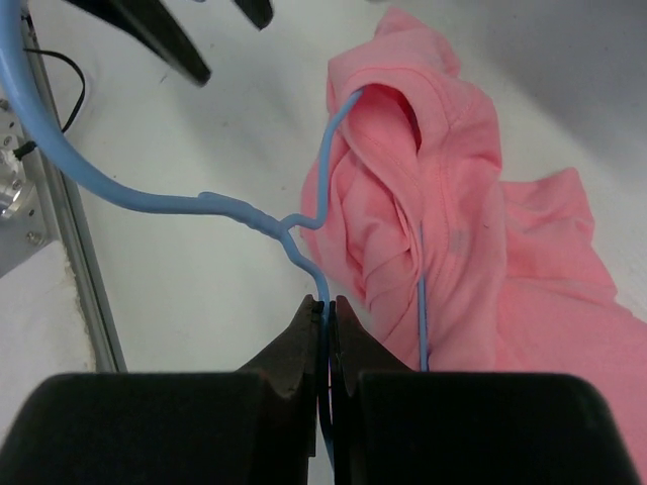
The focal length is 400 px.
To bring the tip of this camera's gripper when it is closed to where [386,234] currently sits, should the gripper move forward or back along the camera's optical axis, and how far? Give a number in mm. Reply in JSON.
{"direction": "forward", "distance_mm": 61}

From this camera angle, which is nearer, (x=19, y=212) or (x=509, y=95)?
(x=509, y=95)

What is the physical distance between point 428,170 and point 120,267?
24.3 cm

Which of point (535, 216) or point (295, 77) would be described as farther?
point (295, 77)

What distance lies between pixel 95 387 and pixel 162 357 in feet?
0.87

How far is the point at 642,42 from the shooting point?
0.23m

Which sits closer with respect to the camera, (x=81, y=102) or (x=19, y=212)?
(x=19, y=212)

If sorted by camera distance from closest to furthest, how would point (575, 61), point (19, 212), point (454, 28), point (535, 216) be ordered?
point (535, 216)
point (575, 61)
point (454, 28)
point (19, 212)

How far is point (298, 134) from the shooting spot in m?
0.29

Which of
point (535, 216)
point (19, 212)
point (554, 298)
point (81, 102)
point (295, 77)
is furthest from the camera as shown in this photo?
point (81, 102)

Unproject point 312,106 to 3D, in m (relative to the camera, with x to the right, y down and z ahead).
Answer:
(-0.009, -0.107, 0.297)

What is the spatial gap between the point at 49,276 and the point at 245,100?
0.22m

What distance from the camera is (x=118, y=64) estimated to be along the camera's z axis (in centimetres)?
38.9

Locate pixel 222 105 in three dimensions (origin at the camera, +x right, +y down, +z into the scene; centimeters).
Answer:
(-8.5, -11.9, 32.8)

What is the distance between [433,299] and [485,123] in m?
0.10

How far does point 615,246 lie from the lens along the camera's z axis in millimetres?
206

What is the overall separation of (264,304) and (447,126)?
15.5cm

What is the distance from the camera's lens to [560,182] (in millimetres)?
219

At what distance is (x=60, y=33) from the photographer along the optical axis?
1.433 feet

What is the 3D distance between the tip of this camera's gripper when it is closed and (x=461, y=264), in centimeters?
9.1

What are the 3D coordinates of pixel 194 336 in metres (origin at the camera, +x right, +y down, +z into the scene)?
(-0.089, 0.061, 0.270)

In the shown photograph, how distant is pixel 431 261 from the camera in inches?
8.20

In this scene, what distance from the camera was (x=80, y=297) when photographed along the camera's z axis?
309 millimetres

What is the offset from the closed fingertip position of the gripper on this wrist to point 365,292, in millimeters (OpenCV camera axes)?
(24, 2, 71)

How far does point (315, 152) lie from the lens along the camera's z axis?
28.4cm

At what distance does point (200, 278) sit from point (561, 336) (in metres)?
0.23

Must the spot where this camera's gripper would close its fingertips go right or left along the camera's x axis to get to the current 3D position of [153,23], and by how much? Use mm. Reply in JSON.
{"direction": "left", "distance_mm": 49}
